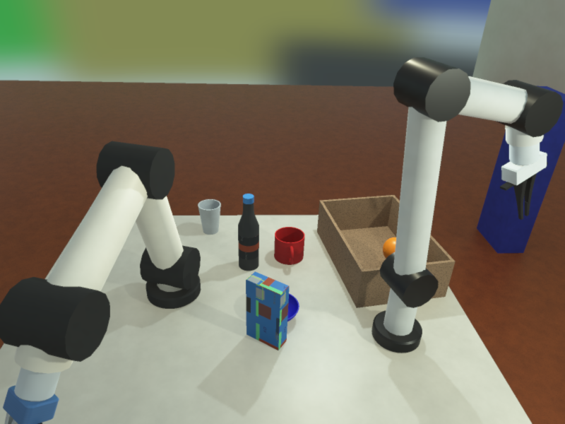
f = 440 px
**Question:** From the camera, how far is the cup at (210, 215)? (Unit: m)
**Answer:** ~1.41 meters.

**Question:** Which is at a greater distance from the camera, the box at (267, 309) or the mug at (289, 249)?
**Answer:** The mug.

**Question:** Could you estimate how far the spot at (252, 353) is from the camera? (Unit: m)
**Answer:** ~1.02 meters.

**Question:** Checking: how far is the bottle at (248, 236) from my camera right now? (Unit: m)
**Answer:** ~1.23 meters.

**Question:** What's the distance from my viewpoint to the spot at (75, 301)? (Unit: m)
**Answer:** ~0.65 meters.

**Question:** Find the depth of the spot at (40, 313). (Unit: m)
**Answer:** ~0.64 meters.

